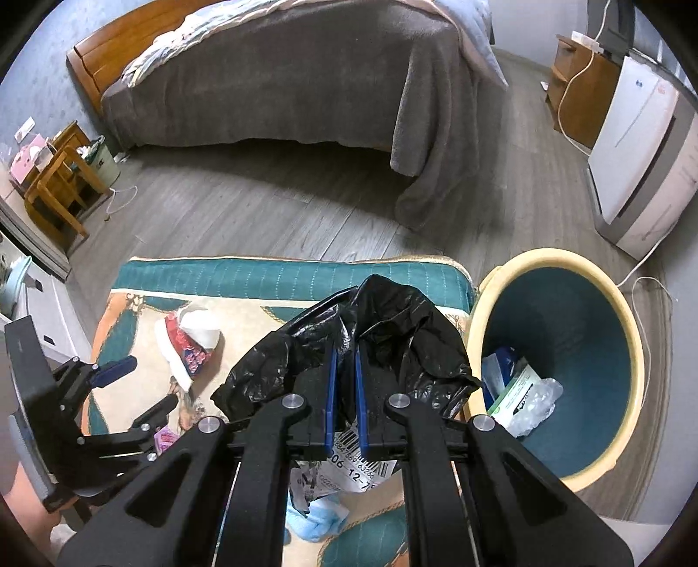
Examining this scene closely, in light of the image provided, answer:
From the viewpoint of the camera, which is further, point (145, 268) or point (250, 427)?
point (145, 268)

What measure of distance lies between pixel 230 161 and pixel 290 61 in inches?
19.93

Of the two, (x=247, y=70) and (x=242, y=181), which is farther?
(x=242, y=181)

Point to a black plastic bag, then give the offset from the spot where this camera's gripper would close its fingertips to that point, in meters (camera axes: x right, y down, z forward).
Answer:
(392, 331), offset (0.020, -0.016, -0.009)

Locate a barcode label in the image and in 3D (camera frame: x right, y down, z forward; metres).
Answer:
(358, 467), at (0.005, 0.078, 0.095)

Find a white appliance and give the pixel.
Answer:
[641, 165]

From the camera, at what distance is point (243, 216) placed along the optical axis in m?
0.68

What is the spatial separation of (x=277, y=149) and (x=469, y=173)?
24.31 inches

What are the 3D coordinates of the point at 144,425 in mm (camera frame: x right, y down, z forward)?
(-159, 111, 145)

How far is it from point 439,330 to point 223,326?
0.23m

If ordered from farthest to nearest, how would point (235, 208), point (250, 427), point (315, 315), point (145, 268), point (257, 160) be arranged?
point (257, 160) → point (235, 208) → point (145, 268) → point (315, 315) → point (250, 427)

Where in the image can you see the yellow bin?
(628, 331)

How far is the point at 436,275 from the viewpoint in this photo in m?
0.27

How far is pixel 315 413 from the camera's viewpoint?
73 mm

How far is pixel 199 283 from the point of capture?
0.29 metres

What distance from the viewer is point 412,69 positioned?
313 millimetres

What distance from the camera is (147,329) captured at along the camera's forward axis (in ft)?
0.93

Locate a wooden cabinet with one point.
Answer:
[580,91]

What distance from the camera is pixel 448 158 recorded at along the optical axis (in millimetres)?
497

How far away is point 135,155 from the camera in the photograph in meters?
1.10

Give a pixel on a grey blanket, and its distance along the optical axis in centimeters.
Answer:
(284, 78), 45.6 centimeters

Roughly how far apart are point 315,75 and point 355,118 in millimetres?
131

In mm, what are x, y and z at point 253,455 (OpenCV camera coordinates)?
(-23, 42, 53)
